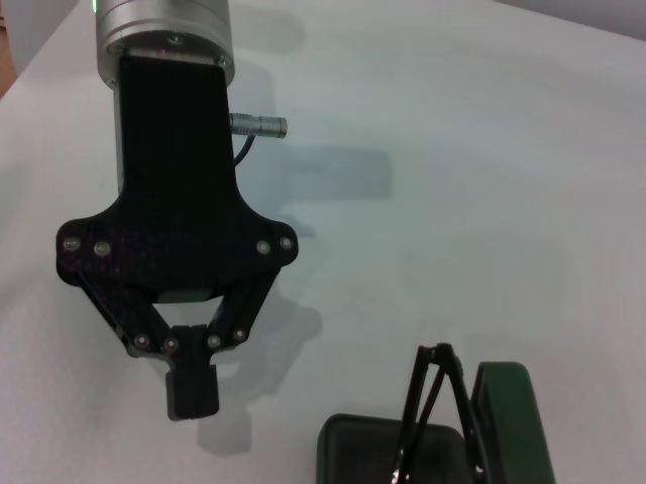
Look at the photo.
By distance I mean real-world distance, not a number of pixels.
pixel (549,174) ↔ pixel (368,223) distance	0.170 m
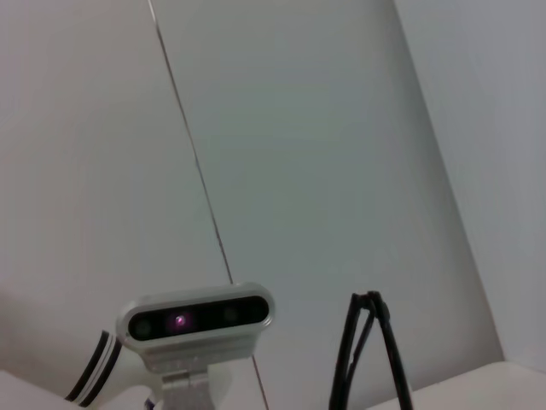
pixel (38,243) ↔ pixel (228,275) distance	0.264 m
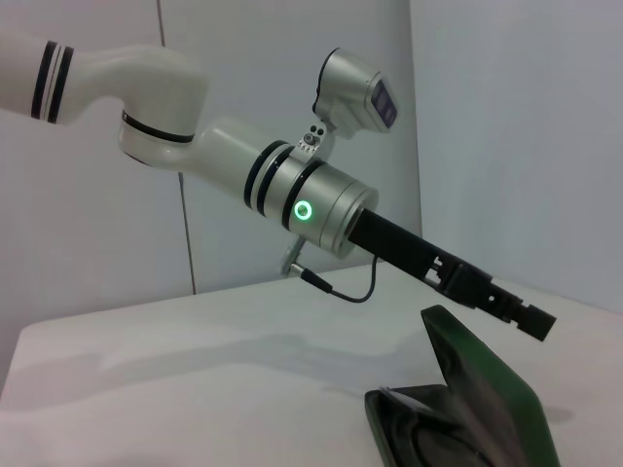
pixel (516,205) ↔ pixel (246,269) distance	0.400 m
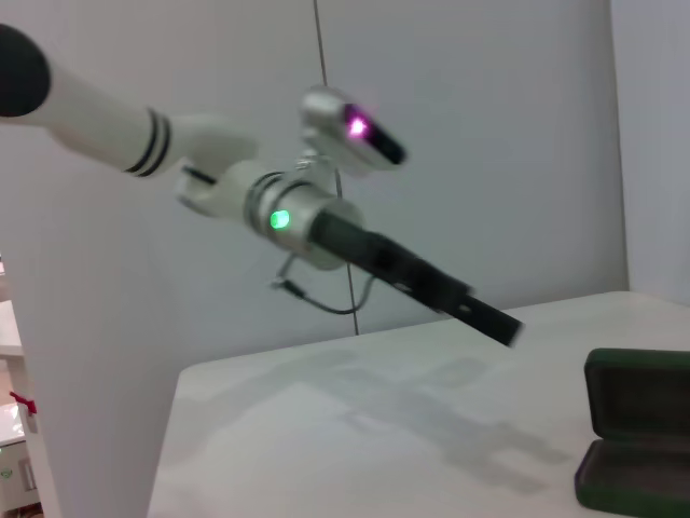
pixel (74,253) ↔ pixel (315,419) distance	0.365 m
